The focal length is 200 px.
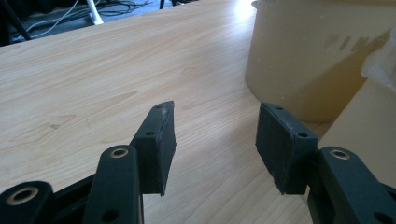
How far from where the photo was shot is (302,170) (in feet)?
0.241

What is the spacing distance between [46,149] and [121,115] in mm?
76

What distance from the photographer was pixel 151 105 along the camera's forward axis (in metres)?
0.232

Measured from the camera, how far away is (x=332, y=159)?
0.063 metres

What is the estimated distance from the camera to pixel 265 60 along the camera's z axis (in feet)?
0.664

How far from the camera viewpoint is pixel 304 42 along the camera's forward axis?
159mm

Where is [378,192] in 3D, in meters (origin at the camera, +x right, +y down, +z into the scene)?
(0.046, 0.021, 0.052)

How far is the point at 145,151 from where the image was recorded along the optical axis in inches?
2.85

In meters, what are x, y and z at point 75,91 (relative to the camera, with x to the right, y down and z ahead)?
(-0.150, -0.026, 0.246)

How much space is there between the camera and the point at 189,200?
167mm

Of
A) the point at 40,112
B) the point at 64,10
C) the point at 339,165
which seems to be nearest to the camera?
the point at 339,165

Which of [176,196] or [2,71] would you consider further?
[2,71]

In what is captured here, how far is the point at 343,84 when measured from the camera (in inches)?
6.90

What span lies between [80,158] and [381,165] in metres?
0.221

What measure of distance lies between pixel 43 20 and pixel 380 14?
2.051 metres

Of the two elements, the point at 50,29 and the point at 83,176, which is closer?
the point at 83,176

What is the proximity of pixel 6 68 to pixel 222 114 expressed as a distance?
0.294 m
